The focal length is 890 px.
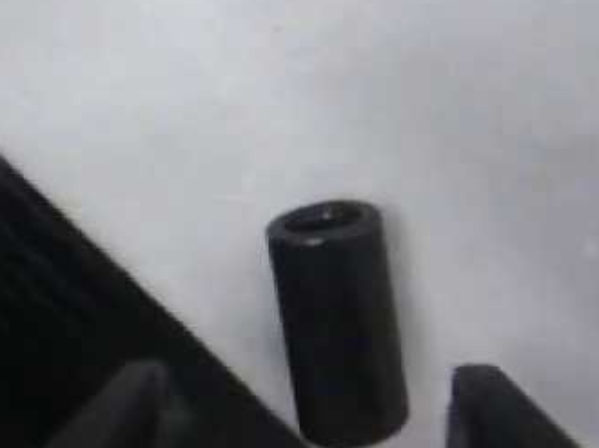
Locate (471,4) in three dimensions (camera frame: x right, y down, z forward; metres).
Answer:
(0.025, -0.032, 0.128)

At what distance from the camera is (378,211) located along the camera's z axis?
13.7cm

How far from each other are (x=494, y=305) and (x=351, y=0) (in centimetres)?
5.4

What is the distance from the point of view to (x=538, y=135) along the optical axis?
0.438 ft

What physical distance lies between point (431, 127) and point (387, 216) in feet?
0.05

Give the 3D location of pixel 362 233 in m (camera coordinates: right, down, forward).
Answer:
(0.009, 0.001, 0.131)

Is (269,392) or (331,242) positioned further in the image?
(269,392)

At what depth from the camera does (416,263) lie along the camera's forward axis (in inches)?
5.66

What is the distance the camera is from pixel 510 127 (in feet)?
0.44

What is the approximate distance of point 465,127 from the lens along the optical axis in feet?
0.44

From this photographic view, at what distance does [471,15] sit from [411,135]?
0.02 m

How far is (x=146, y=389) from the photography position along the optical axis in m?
0.11

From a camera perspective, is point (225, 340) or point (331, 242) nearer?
point (331, 242)

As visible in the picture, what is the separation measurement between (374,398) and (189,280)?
1.44 inches

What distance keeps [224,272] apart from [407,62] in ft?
0.15

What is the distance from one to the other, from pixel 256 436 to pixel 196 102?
2.20 inches

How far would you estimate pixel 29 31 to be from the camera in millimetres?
141

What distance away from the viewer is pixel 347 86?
0.14 metres

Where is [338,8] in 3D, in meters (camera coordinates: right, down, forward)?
(0.006, -0.032, 0.132)

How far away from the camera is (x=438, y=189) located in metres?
0.14
